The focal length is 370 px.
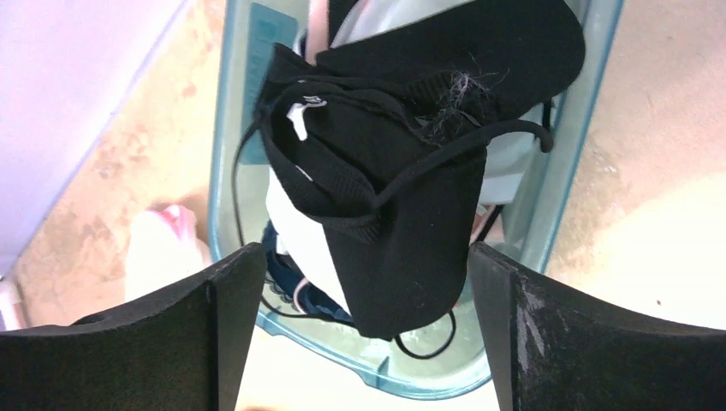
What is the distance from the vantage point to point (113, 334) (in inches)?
2.45

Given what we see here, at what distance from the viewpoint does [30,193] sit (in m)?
0.59

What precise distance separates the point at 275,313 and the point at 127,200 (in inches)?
13.49

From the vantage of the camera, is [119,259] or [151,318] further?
[119,259]

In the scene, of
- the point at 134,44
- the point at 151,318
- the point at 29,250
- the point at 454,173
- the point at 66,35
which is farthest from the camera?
the point at 29,250

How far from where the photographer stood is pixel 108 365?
0.06 meters

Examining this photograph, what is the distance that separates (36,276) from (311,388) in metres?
0.60

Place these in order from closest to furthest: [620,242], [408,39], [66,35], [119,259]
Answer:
1. [408,39]
2. [620,242]
3. [66,35]
4. [119,259]

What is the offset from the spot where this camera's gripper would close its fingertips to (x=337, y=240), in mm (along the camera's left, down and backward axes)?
(12, -3, -10)

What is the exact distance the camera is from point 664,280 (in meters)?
0.24

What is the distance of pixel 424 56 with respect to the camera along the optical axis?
0.17 m

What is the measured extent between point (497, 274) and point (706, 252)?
7.89 inches

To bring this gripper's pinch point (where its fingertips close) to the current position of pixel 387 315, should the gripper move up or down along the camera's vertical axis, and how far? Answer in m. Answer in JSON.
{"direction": "down", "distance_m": 0.029}

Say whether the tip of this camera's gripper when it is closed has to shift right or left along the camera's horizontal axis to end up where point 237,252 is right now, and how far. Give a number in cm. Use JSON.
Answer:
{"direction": "left", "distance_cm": 4.5}

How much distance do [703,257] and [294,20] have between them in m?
0.33

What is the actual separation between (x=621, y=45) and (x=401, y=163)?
193 millimetres

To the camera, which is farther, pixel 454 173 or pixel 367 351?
pixel 367 351

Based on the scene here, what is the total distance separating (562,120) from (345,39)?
12.6cm

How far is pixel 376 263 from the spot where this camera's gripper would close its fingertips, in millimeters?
10

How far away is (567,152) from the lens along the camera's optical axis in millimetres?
183

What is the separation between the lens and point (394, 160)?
14.9cm

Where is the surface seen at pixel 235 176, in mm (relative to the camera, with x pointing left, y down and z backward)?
(109, -28, -302)

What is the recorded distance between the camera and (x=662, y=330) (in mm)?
63

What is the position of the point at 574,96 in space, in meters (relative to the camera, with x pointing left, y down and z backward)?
(-0.100, -0.056, -0.180)

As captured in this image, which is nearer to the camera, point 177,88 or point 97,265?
point 177,88

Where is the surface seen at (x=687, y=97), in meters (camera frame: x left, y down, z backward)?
(-0.193, -0.070, -0.224)

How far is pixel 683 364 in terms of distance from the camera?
0.162 ft
